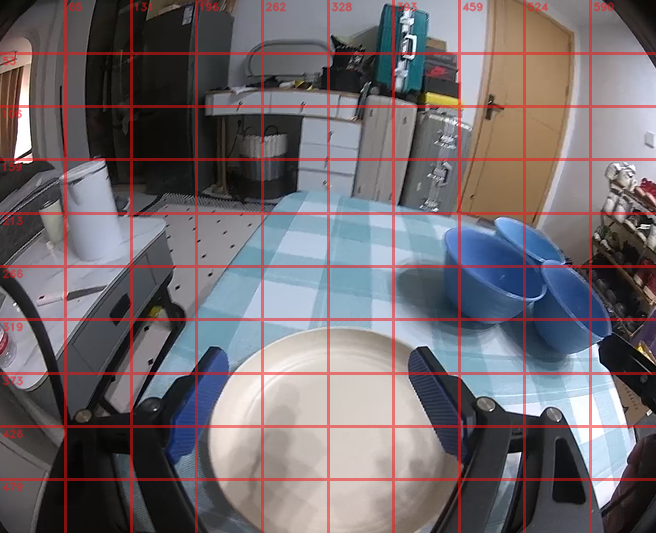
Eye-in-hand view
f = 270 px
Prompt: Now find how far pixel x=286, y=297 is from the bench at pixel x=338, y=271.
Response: 94 millimetres

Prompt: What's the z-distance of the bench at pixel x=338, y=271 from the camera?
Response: 389 millimetres

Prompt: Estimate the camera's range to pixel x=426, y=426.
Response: 192 millimetres

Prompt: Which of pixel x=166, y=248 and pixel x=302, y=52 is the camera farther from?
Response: pixel x=302, y=52

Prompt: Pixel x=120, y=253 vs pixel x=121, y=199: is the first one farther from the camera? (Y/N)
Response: N

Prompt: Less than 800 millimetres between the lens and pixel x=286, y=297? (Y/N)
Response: Y

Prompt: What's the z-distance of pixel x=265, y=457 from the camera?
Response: 165 millimetres

